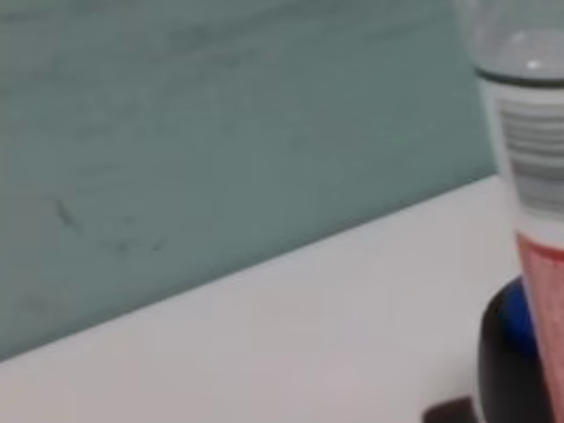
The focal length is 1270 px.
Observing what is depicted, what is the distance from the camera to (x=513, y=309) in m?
0.373

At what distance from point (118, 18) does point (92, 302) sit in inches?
4.60

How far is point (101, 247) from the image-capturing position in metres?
0.532

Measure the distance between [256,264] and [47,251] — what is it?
0.087 meters

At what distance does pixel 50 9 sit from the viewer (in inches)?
19.69

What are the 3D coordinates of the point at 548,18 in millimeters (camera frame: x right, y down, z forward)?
(50, -36, 236)

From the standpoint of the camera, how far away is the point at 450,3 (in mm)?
555

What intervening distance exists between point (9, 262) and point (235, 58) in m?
0.120

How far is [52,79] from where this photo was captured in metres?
0.507

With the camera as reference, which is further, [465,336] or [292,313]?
[292,313]

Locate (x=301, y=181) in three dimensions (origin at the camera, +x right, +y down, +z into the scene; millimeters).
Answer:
(8, -13, 553)

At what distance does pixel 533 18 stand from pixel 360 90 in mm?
314

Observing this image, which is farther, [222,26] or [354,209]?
[354,209]

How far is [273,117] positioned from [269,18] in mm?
42

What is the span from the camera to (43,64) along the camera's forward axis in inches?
19.88

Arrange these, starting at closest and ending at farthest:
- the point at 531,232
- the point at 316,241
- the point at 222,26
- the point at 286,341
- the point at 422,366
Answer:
the point at 531,232 < the point at 422,366 < the point at 286,341 < the point at 222,26 < the point at 316,241

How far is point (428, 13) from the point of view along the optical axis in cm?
55.3

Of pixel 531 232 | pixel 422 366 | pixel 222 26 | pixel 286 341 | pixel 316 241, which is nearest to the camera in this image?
pixel 531 232

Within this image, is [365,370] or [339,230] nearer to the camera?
[365,370]

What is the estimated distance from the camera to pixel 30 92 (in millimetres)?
506

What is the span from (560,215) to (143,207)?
304mm

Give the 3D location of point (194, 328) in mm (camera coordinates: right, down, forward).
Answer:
(-33, 45, 504)

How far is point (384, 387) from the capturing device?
0.419 m
